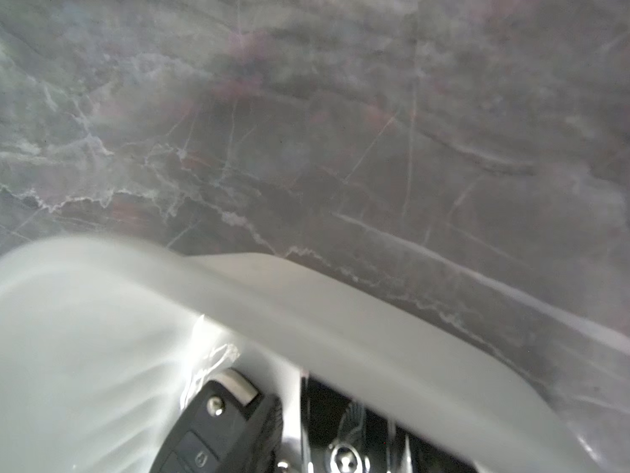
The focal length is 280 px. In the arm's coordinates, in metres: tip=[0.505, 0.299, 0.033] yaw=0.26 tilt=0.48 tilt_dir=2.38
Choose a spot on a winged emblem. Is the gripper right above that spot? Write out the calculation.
Winged emblem: pixel (349, 453)
Spot straight below the gripper: (335, 410)
Gap right in the image ≈ 0.006 m
Gap up in the image ≈ -0.007 m
Image right, in the arm's axes = (cos(yaw), sin(yaw)) = (cos(0.26), sin(0.26)) = (0.966, 0.257)
Image up, in the arm's axes = (-sin(yaw), cos(yaw)) = (-0.257, 0.966)
Move = gap right × image right + gap up × image up = 0.006 × (0.966, 0.257) + (-0.007) × (-0.257, 0.966) = (0.008, -0.005) m
Goal = tip + move = (0.505, 0.299) + (0.008, -0.005) = (0.513, 0.294) m
Length of the move = √(0.008² + (-0.005)²) = 0.009 m
Lined up (within 0.02 m)? 0.009 < 0.02, so yes
